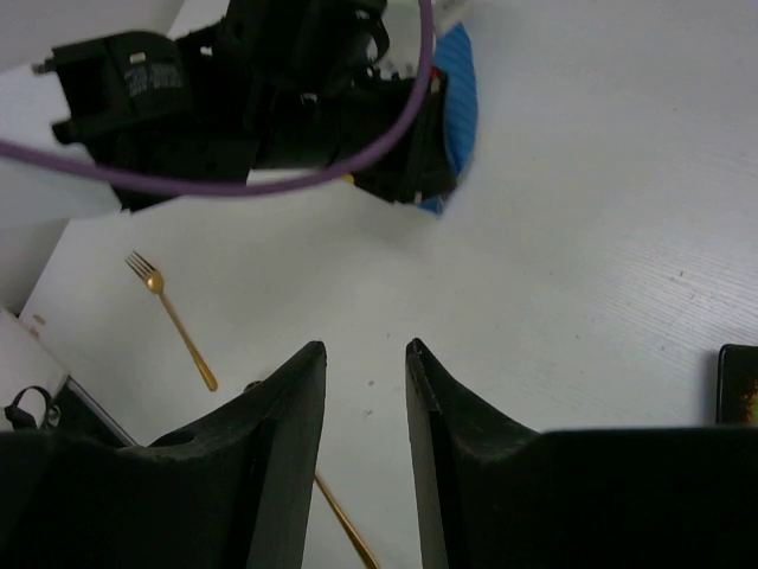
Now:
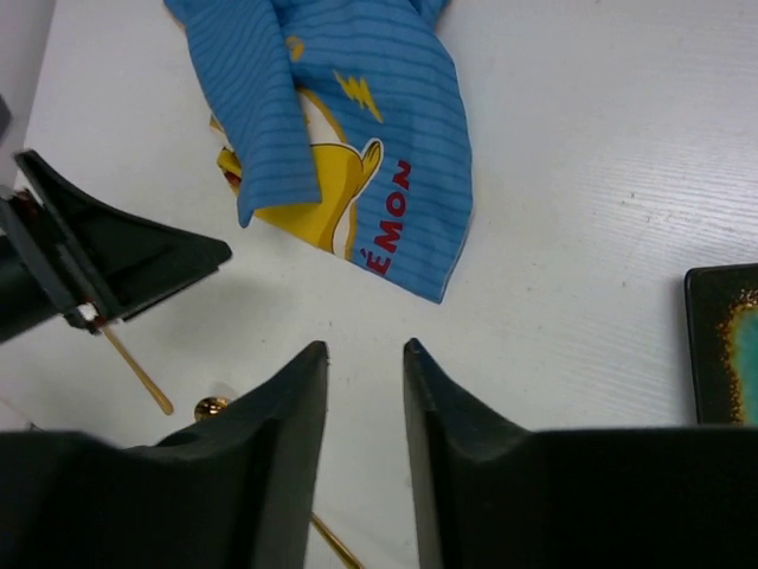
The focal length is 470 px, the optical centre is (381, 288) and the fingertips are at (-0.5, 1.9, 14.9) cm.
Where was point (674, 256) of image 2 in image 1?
[710, 332]
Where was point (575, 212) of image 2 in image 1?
[628, 279]
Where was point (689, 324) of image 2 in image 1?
[719, 391]
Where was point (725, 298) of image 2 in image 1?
[752, 373]
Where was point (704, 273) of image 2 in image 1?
[737, 349]
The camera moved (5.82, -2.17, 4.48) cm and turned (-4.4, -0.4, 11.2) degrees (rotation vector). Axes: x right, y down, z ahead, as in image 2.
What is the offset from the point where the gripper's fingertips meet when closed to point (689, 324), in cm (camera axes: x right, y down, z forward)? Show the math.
Match in image 1: (719, 391)
Lens distortion: small
Without the rotation = (719, 391) rotated by (4.4, 0.4, -11.2) degrees = (731, 287)
Shift in x = 731 - 689 = 42 px
Pixels from centre = 731 - 381 = 350 px
Depth = (focal length · move right - pixels from centre · move ahead) / shift = (470 · 5.82 - 350 · 4.48) / 42 = (2735.4 - 1568) / 42 = 1167.4 / 42 = 27.8 cm
Right of the camera ≈ 18.5 cm
Down from the camera ≈ 2.2 cm
Offset = (right, down, depth) - fingertips = (18.5, 2.2, 27.8) - (-0.5, 1.9, 14.9) = (19.0, 0.3, 12.9) cm
Would the fingertips close on that exact spot? no
